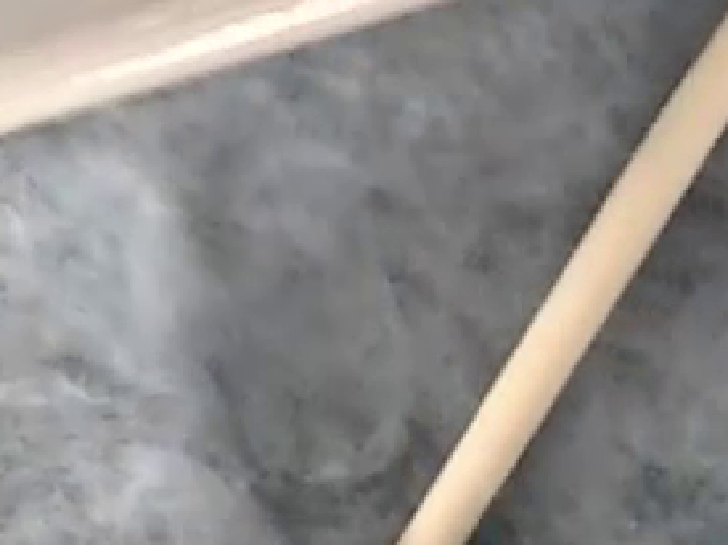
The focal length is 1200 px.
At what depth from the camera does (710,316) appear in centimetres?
12.1

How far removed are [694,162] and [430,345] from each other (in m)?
0.032

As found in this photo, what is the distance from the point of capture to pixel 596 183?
120 millimetres

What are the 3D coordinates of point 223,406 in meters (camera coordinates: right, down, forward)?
(-0.016, 0.015, 0.134)

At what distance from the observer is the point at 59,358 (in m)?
0.138

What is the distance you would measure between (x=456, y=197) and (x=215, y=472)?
0.042 meters

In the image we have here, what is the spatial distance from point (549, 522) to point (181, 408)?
0.141 feet

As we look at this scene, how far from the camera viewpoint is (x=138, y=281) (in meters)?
0.134

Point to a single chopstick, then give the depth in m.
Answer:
[549, 363], 0.121 m

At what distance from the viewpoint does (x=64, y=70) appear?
12.6 centimetres

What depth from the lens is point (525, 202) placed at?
0.400 ft

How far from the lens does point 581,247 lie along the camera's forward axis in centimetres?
11.9

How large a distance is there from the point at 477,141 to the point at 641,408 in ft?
0.105

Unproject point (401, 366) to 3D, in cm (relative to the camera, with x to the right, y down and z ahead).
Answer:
(0.4, 1.0, 12.9)

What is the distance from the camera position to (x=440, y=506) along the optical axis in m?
0.126
